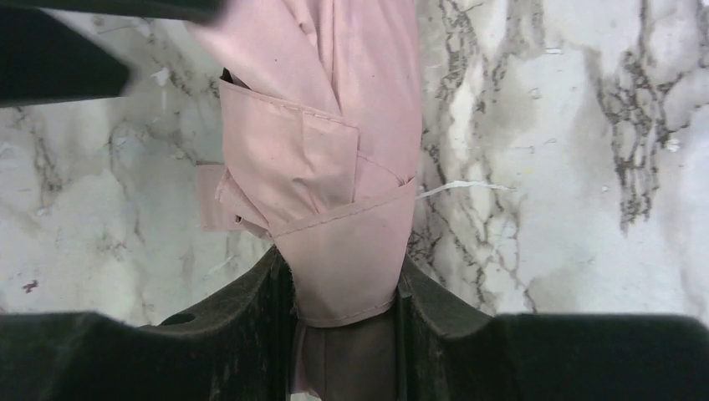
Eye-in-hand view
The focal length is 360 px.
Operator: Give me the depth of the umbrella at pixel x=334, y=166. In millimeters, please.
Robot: 92 mm from the camera.
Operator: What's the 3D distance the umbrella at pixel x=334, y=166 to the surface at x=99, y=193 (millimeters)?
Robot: 146 mm or so.
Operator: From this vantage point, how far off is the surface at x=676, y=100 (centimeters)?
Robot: I'd estimate 13.9 cm.
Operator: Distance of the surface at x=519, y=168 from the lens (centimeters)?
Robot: The surface at x=519, y=168 sits about 15.0 cm away.
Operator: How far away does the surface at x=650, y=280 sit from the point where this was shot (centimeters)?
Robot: Looks like 15.0 cm.
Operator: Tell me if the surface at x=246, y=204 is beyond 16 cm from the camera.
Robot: No
